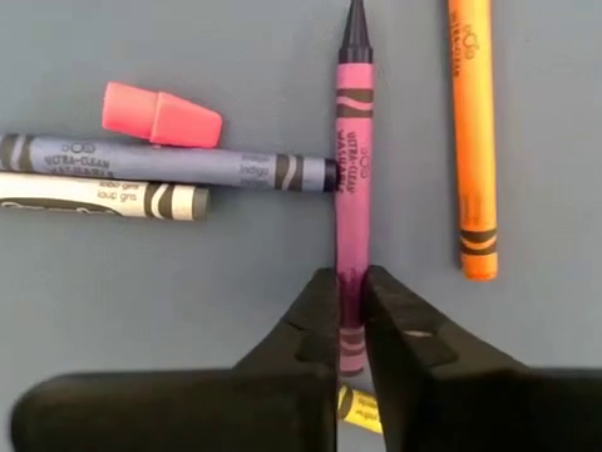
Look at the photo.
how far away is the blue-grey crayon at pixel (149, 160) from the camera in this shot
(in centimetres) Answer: 9.5 centimetres
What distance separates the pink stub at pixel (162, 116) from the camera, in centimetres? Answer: 9.1 centimetres
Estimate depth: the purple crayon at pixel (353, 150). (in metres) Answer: 0.096 metres
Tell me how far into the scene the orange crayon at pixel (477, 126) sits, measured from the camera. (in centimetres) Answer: 9.4 centimetres
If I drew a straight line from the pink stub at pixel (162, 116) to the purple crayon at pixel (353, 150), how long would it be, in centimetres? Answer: 4.4 centimetres
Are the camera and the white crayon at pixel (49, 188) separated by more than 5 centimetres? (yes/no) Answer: yes
